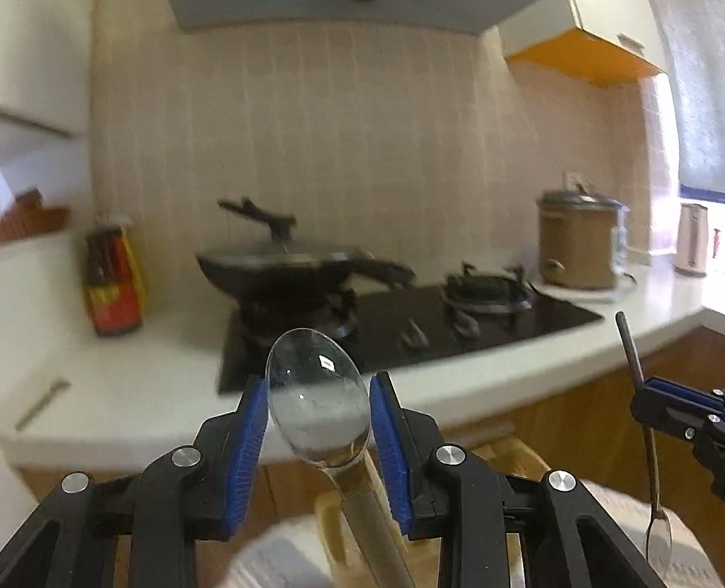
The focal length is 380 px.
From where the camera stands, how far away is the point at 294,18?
2.621 feet

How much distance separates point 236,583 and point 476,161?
1.12 meters

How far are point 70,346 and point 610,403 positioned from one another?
3.623 ft

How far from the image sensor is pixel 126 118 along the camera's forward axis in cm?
74.8

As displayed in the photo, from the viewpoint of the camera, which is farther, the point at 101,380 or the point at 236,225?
the point at 236,225

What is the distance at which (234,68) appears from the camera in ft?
2.62

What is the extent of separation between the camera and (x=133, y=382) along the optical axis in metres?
0.51

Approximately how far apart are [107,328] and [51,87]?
0.56m

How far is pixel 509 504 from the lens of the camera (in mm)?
67

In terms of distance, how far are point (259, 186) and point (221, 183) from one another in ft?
0.32

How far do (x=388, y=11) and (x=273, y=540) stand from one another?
1185 millimetres

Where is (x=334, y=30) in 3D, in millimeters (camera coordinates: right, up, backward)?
(-56, 715, -841)

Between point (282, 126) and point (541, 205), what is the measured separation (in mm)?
707

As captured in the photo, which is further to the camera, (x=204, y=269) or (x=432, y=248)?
(x=432, y=248)

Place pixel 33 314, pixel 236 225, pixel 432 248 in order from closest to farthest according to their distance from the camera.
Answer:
1. pixel 33 314
2. pixel 236 225
3. pixel 432 248

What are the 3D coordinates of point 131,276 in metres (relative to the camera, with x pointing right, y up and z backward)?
(-0.515, 0.040, -0.729)

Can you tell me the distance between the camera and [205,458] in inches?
3.01

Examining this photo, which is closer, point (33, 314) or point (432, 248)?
point (33, 314)

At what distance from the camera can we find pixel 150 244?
0.85 metres

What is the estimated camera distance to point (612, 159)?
119.1cm

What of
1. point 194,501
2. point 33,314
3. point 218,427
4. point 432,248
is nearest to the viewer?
point 194,501

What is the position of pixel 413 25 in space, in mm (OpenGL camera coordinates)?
(174, 778, -891)

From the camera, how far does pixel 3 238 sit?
527 millimetres
